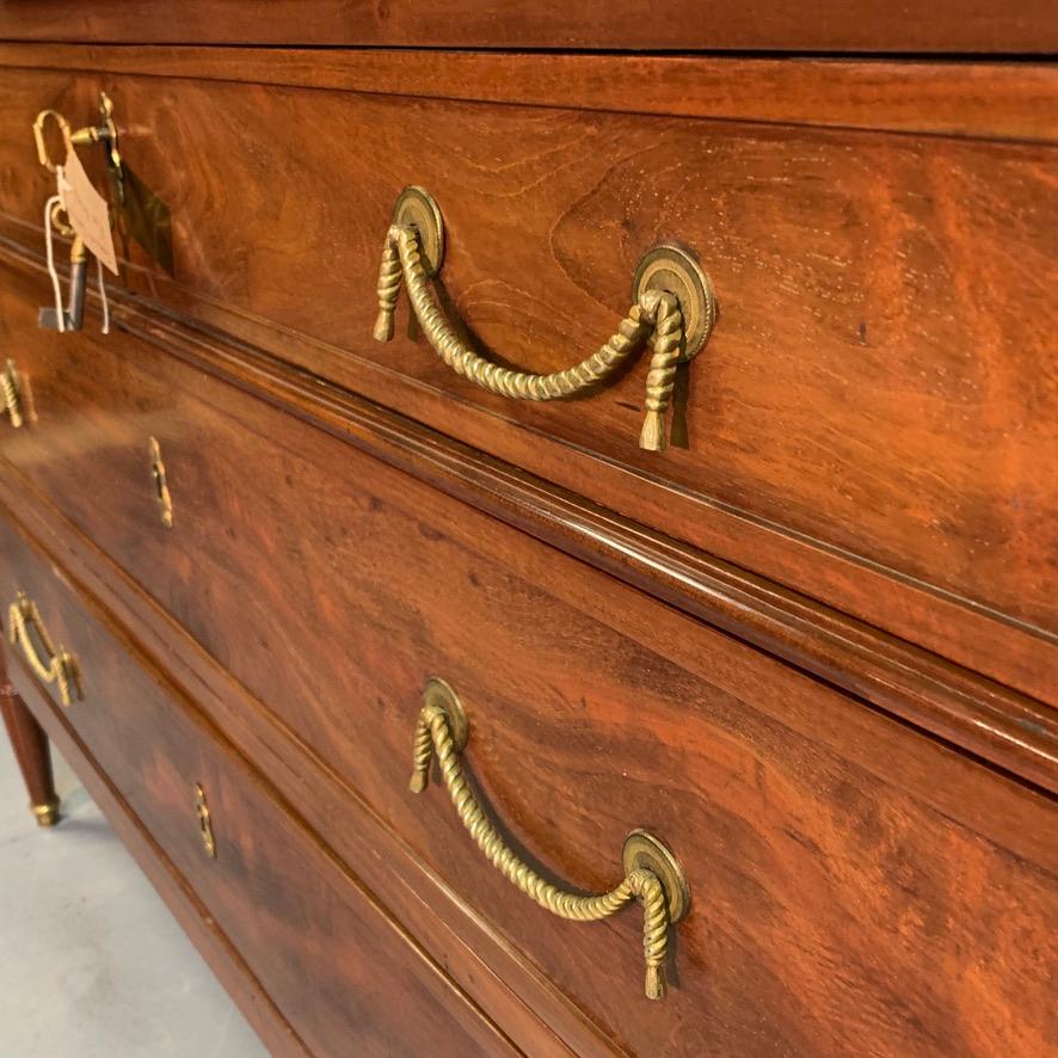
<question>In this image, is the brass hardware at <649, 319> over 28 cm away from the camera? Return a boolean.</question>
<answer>true</answer>
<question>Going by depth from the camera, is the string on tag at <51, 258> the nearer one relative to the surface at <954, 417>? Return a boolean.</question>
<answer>false</answer>
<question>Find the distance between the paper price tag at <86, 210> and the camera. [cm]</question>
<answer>roughly 87.3 cm</answer>
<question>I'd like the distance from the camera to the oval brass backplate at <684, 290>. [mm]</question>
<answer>roughly 573 mm</answer>
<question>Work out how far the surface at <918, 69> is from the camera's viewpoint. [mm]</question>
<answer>roughly 506 mm</answer>
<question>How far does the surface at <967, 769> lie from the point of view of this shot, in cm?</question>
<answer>roughly 54.8 cm</answer>
